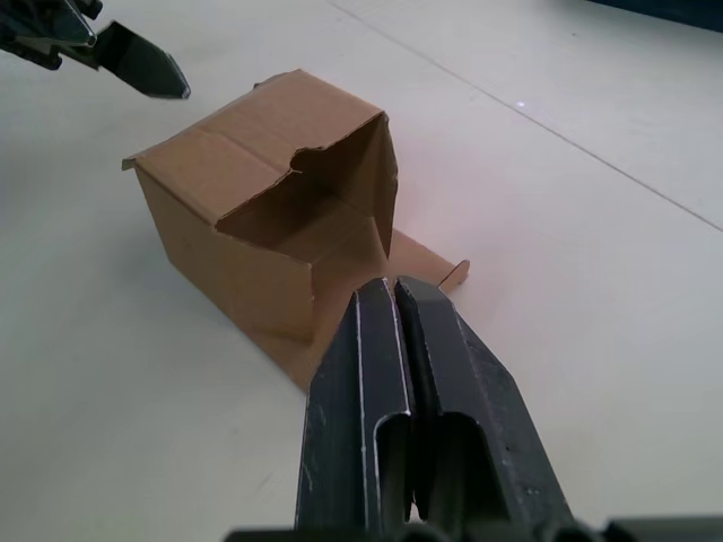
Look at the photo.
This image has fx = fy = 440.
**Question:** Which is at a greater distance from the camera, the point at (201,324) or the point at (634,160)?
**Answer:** The point at (634,160).

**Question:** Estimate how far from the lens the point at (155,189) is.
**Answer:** 20.5 cm.

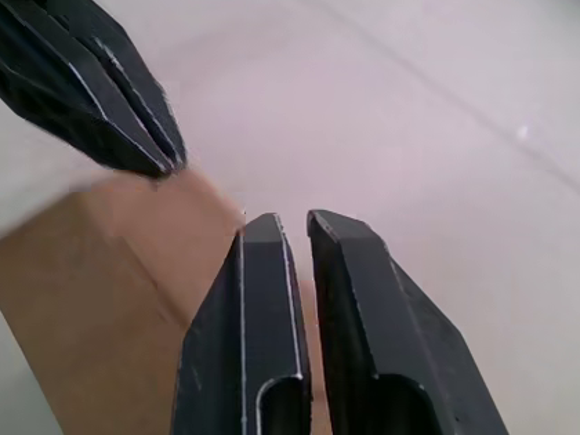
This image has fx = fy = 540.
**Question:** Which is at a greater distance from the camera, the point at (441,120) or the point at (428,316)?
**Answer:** The point at (441,120).

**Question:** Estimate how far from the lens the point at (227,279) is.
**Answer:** 7.2 cm.

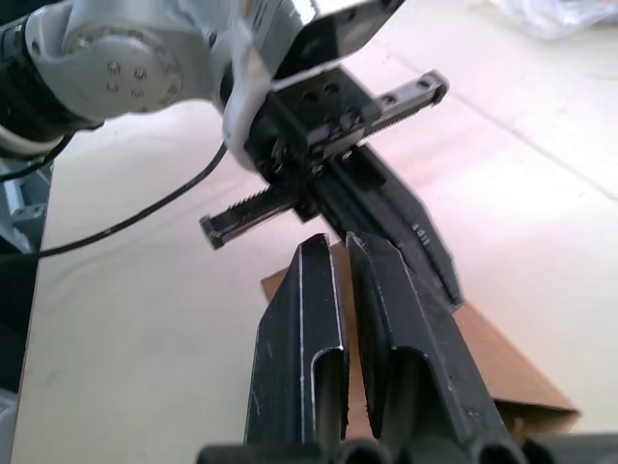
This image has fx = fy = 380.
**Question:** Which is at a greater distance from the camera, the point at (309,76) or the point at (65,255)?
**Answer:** The point at (65,255).

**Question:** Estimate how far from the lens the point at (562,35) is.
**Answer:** 40.2 cm.

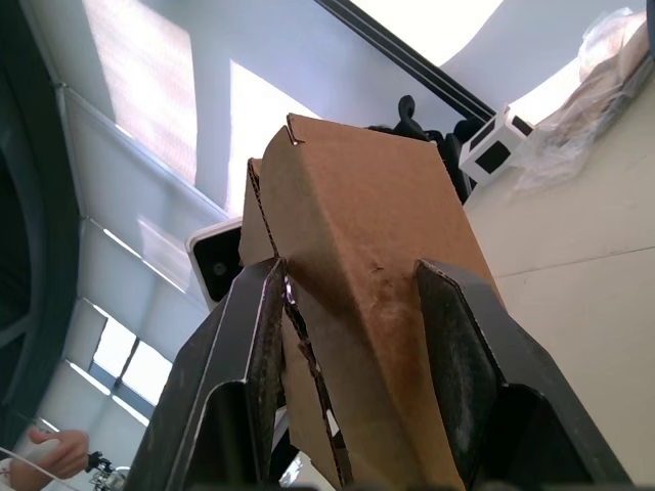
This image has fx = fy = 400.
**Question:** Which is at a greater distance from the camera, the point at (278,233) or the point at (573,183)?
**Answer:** The point at (573,183).

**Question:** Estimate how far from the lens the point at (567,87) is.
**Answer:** 57.4 cm.

